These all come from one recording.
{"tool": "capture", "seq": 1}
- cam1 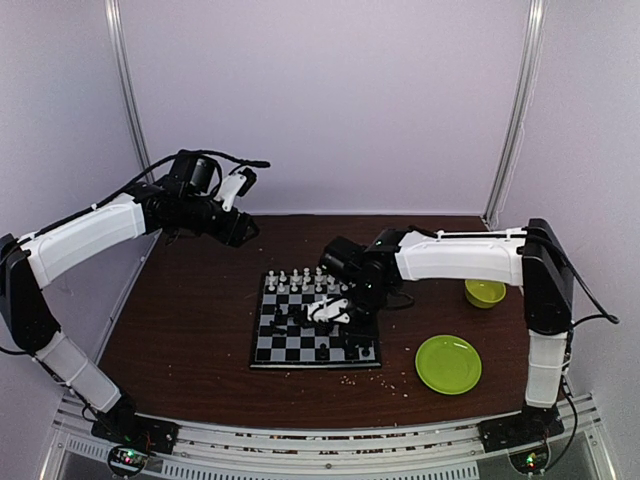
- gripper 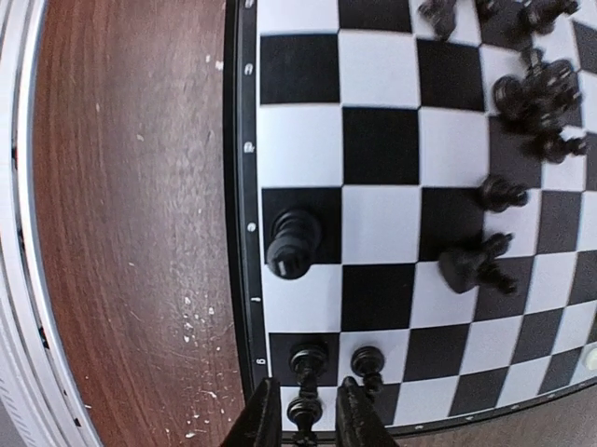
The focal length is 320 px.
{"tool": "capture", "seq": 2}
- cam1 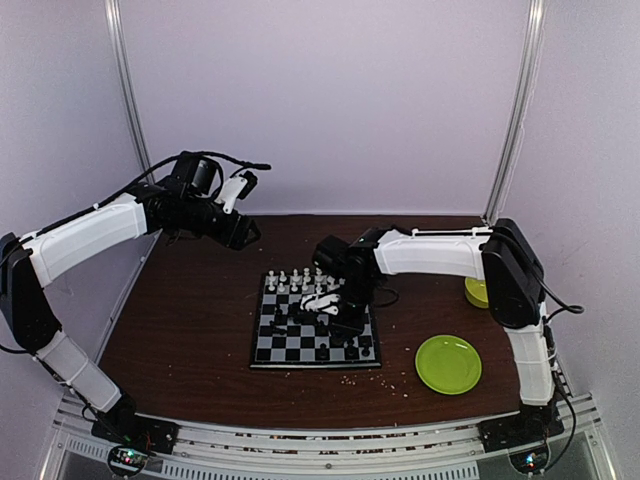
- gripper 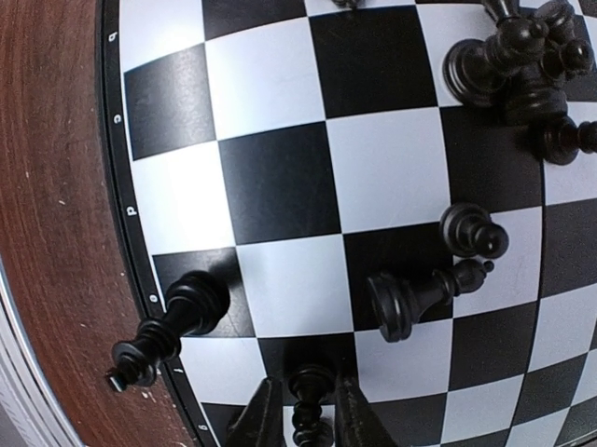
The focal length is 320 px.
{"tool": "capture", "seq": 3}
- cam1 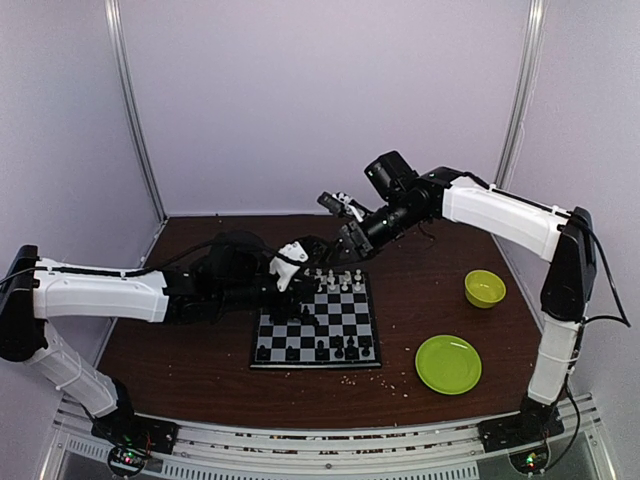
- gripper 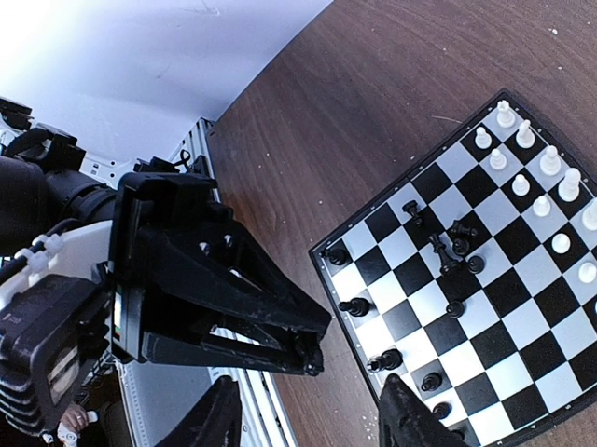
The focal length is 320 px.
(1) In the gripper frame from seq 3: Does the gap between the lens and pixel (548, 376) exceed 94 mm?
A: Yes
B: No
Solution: A
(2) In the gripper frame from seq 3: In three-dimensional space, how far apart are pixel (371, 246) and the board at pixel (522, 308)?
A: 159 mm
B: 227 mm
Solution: A
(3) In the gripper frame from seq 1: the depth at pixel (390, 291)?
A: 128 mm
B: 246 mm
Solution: A
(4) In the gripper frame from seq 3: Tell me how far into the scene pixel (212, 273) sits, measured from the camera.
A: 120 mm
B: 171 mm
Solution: A
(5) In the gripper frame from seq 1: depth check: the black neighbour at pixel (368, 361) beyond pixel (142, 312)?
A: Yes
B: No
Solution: B
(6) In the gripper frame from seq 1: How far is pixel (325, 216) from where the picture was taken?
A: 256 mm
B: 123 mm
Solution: B
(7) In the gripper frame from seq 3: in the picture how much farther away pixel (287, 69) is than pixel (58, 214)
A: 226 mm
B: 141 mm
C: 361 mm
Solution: C
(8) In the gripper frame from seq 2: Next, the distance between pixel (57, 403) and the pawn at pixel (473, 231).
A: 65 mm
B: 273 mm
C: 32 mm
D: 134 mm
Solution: B
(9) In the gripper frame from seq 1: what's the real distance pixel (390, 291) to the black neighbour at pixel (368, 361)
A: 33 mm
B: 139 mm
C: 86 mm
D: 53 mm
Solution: A
